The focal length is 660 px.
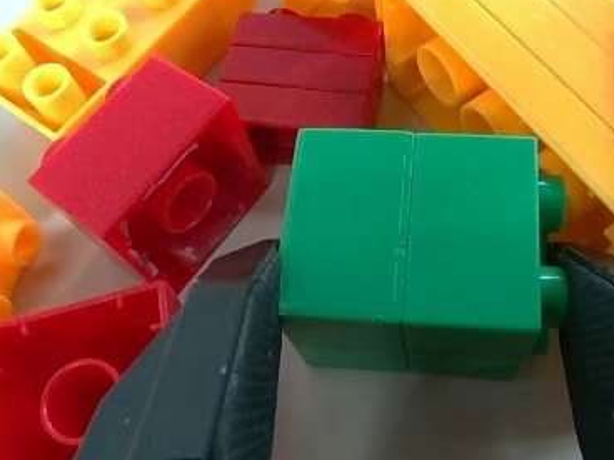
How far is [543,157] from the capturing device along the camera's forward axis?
99 mm

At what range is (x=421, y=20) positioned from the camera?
12.2cm

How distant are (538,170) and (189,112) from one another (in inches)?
2.22

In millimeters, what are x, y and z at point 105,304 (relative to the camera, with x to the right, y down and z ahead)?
(-29, 11, 99)

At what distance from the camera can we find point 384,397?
10.7 centimetres

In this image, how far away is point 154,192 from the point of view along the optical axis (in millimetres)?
115

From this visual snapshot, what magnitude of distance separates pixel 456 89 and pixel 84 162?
0.064 meters

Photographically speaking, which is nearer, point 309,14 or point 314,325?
point 314,325

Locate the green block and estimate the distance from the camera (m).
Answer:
[417,250], 0.093 m

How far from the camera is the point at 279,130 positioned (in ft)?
0.401

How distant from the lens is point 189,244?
0.123m

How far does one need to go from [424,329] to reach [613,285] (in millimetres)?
25

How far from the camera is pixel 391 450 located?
0.337 ft

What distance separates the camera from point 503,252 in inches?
3.55

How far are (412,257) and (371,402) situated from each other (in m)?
0.029

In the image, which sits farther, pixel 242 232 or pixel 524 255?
pixel 242 232

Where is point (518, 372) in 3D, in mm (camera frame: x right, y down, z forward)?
(33, 22, 100)
